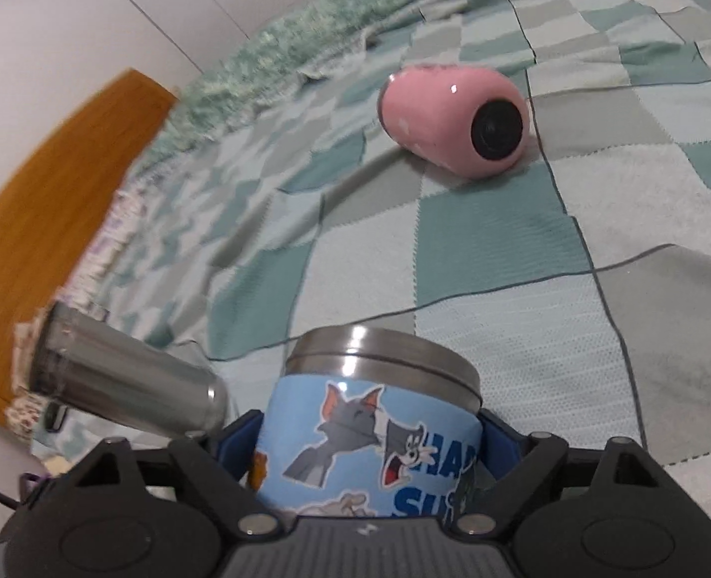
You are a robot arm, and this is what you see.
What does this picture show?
A gripper is around a light blue cartoon cup with a metal rim, with a pink rounded container and a silver metal cylinder lying on a patchwork-patterned cloth beyond it.
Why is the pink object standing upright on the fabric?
It isn't upright; it's lying on its side.
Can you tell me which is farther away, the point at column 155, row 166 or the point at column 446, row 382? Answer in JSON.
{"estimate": "point at column 155, row 166"}
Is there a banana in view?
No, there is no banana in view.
